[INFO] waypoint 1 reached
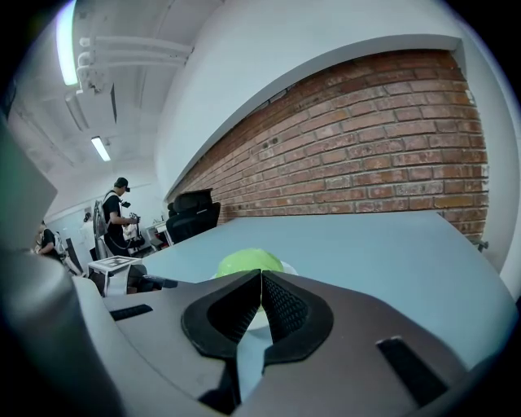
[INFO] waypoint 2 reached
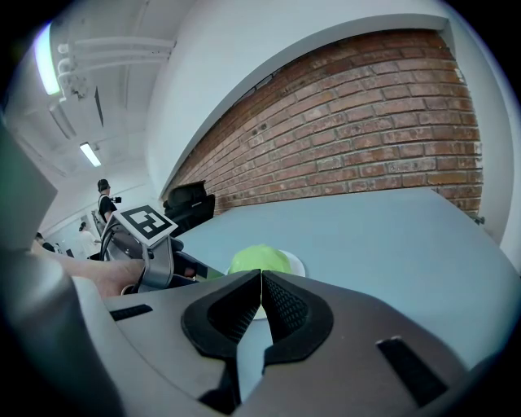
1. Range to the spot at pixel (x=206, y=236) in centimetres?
52.0 cm
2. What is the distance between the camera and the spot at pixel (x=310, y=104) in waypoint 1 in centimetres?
43.8 cm
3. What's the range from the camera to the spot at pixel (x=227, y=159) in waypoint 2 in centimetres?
84.8 cm
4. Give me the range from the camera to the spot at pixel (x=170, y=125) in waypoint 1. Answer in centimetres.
134.0 cm
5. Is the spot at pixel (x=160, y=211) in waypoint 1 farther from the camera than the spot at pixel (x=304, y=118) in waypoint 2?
yes
